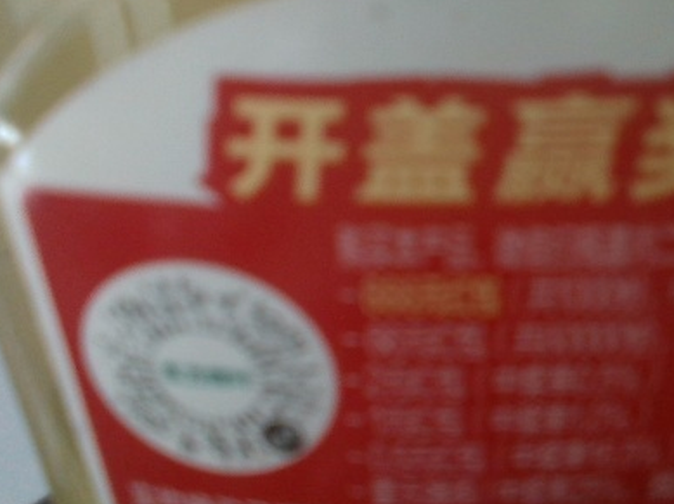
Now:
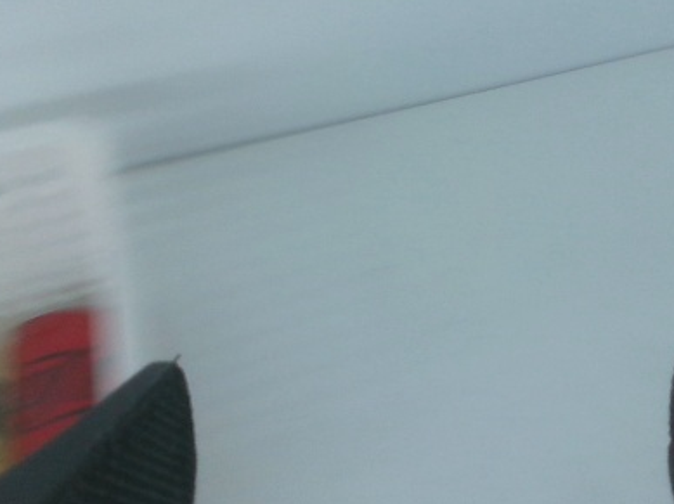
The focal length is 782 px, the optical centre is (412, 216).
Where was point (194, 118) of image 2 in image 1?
out of view
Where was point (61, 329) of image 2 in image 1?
out of view
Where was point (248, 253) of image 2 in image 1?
out of view
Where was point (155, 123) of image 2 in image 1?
out of view
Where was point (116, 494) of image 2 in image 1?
on the gripper
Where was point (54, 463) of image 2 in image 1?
on the gripper
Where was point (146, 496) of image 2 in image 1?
on the gripper
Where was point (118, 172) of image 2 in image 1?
out of view
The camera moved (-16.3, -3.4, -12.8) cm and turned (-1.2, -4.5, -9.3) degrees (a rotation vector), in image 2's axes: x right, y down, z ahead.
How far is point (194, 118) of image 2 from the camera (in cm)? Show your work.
In image 1: out of view, so can't triangulate
Depth by eye ≈ 50.5 cm
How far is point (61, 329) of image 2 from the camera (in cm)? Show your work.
In image 1: out of view, so can't triangulate
Depth by eye ≈ 42.5 cm
